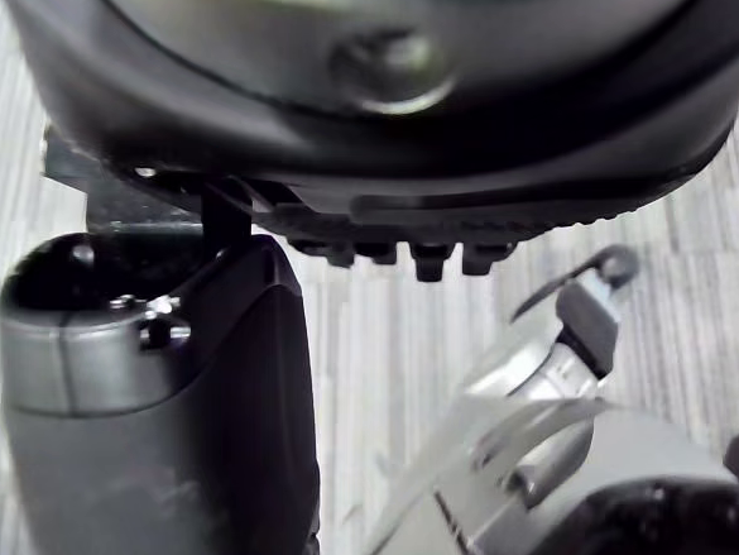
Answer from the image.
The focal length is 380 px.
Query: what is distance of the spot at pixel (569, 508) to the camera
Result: 4.1in
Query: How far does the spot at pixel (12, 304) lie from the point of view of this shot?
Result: 1.8in
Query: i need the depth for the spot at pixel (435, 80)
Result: 1.9in
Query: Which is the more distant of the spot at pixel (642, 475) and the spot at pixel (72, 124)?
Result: the spot at pixel (642, 475)
